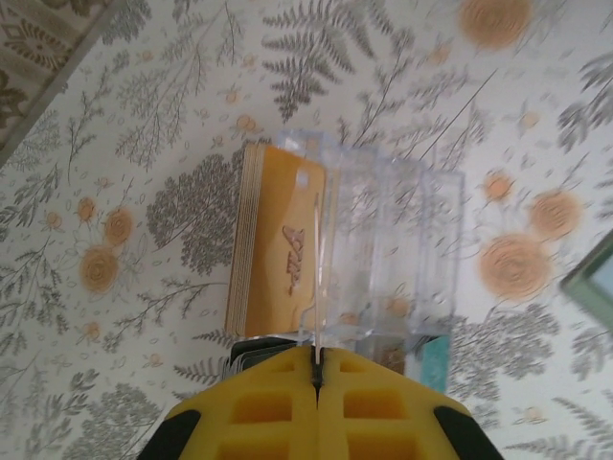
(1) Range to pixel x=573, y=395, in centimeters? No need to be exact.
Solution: It's about 23 centimeters away.
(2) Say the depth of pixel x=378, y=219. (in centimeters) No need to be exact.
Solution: Roughly 27 centimeters.
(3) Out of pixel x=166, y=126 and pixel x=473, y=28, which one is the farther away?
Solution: Pixel x=166, y=126 is further away.
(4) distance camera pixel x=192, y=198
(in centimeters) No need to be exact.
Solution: Its depth is about 30 centimeters.
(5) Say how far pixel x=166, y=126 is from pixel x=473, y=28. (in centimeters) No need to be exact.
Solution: About 25 centimeters, straight-line.
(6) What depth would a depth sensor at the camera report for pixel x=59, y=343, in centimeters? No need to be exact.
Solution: Somewhere near 33 centimeters.
